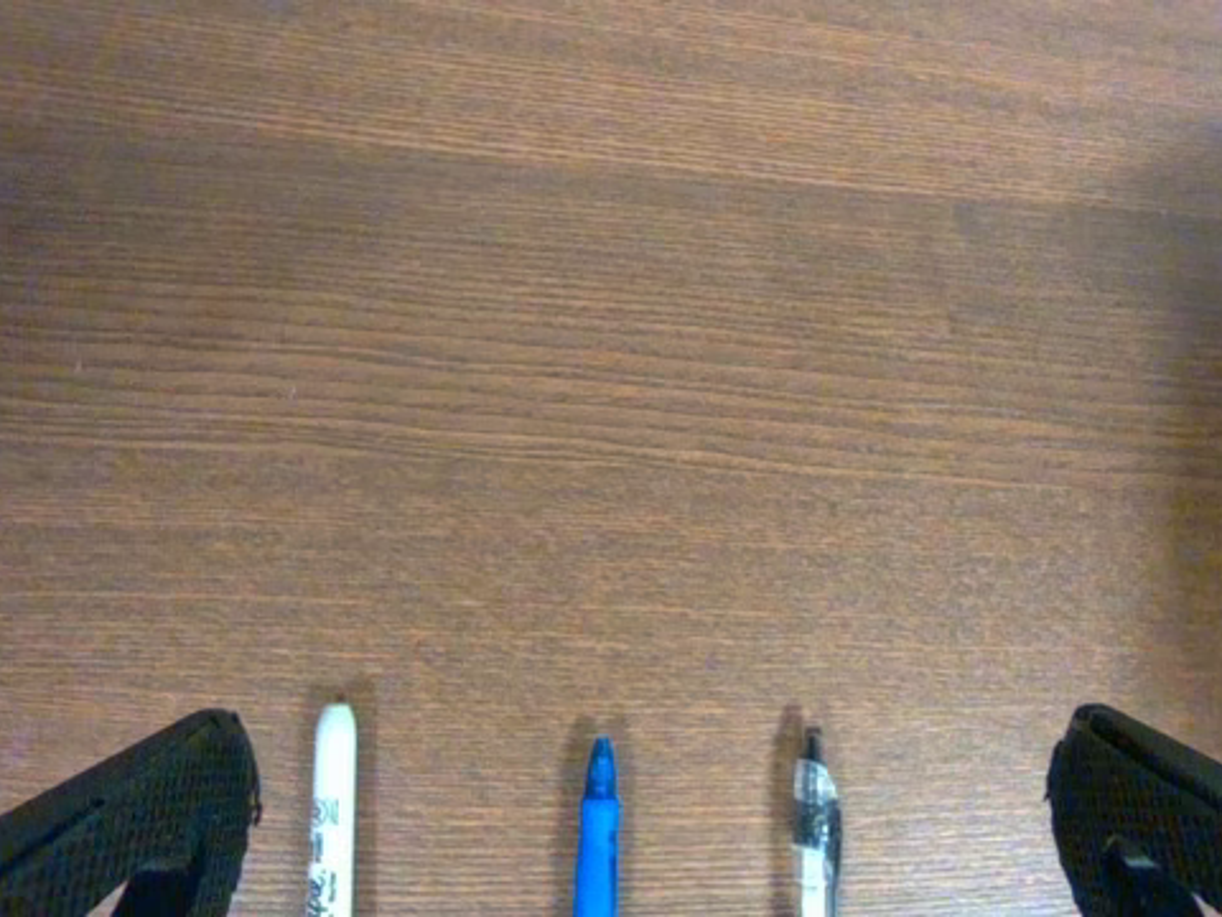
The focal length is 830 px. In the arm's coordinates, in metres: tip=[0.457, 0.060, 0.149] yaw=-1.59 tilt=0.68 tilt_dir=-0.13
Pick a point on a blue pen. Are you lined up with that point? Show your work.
Blue pen: at (599, 806)
Going straight down, the gripper lands at: (615, 687)
Offset right in the picture ≈ -0.003 m
Offset up in the picture ≈ -0.032 m
Picture right, in the arm's axes = (cos(yaw), sin(yaw)) = (cos(-1.59), sin(-1.59)) = (-0.019, -1.000)
Picture up, in the arm's axes = (-sin(yaw), cos(yaw)) = (1.000, -0.019)
Move = offset right · picture right + offset up · picture up = -0.003 · (-0.019, -1.000) + (-0.032) · (1.000, -0.019) = (-0.032, 0.004) m
New position = tip + move = (0.457, 0.060) + (-0.032, 0.004) = (0.425, 0.064) m
Length of the move = √((-0.032)² + 0.004²) = 0.032 m
Lined up (within 0.02 m)? 0.032 ≥ 0.02, so no
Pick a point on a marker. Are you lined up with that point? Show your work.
Marker: at (339, 734)
Going straight down, the gripper lands at: (615, 687)
Offset right in the picture ≈ -0.077 m
Offset up in the picture ≈ -0.012 m
Picture right, in the arm's axes = (cos(yaw), sin(yaw)) = (cos(-1.59), sin(-1.59)) = (-0.019, -1.000)
Picture up, in the arm's axes = (-sin(yaw), cos(yaw)) = (1.000, -0.019)
Move = offset right · picture right + offset up · picture up = -0.077 · (-0.019, -1.000) + (-0.012) · (1.000, -0.019) = (-0.011, 0.077) m
New position = tip + move = (0.457, 0.060) + (-0.011, 0.077) = (0.446, 0.137) m
Length of the move = √((-0.011)² + 0.077²) = 0.078 m
Lined up (within 0.02 m)? 0.078 ≥ 0.02, so no
